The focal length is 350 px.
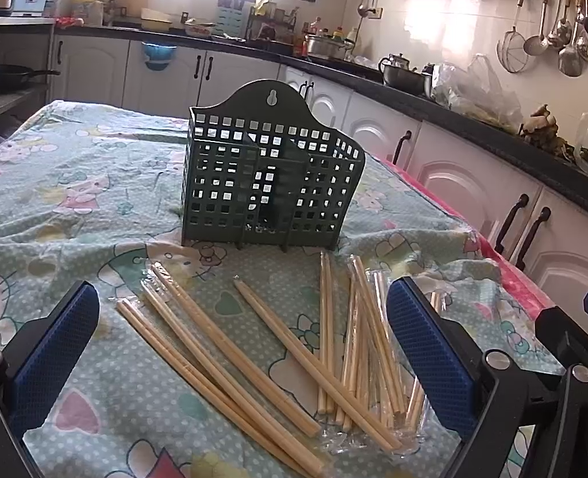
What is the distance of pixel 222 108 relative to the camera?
34.9 centimetres

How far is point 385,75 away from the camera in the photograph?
3.605 ft

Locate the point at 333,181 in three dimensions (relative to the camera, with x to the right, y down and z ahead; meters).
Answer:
(0.041, -0.058, 0.361)

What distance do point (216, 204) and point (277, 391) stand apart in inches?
7.34

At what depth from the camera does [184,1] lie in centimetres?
184.7

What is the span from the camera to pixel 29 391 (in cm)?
5.7

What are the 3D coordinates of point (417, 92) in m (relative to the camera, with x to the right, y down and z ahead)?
(0.414, -0.455, 1.032)

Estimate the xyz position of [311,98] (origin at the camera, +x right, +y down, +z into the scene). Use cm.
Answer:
(8.6, -60.0, 144.4)

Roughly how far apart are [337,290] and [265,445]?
0.582 ft

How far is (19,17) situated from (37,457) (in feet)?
4.969

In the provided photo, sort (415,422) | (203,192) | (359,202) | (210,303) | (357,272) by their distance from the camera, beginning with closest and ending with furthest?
1. (415,422)
2. (210,303)
3. (203,192)
4. (357,272)
5. (359,202)

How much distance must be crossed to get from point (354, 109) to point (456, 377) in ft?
3.779

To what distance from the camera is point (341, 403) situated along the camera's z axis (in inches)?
8.63

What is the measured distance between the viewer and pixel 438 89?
0.746 meters

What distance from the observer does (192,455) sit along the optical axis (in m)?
0.153

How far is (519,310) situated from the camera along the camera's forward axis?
374mm

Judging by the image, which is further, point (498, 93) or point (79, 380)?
point (498, 93)

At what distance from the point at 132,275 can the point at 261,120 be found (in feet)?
0.697

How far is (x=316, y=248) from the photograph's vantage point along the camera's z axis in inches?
15.72

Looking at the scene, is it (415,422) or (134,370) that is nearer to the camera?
(134,370)

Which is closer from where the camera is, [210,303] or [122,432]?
[122,432]

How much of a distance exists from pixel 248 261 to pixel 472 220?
543 mm

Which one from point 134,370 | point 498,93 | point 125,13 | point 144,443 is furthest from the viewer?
point 125,13
